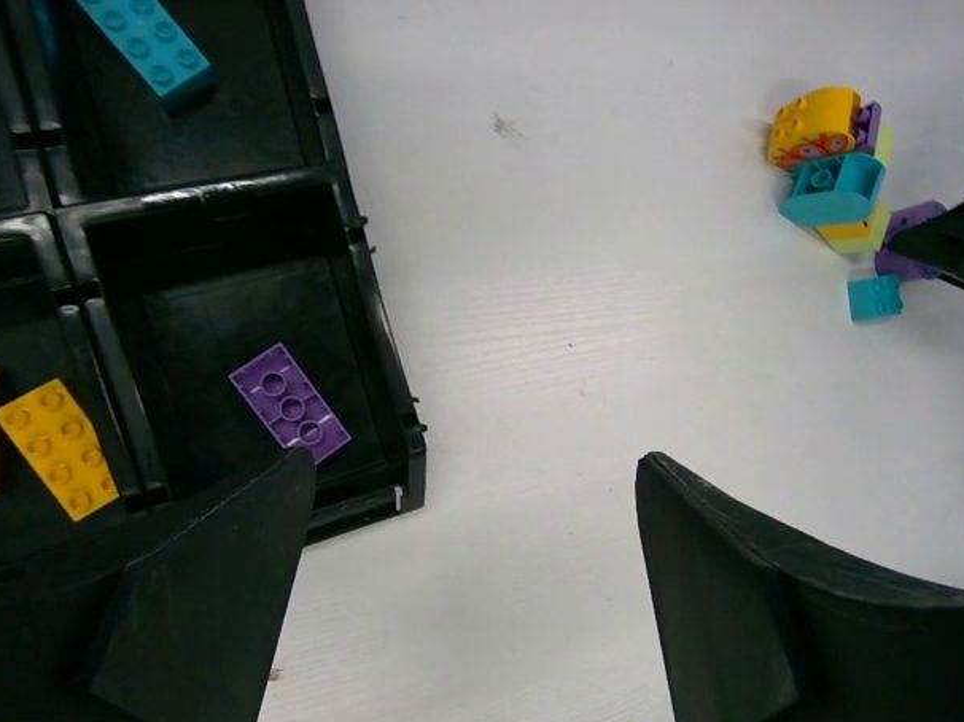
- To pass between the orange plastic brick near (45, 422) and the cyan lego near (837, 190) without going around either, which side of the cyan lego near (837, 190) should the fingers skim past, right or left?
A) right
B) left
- B
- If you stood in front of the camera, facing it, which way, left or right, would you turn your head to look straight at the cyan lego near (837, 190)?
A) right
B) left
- B
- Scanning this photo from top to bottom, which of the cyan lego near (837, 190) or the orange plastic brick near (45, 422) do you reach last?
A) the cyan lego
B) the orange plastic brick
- B
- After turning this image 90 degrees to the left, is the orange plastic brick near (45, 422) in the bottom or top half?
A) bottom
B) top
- A
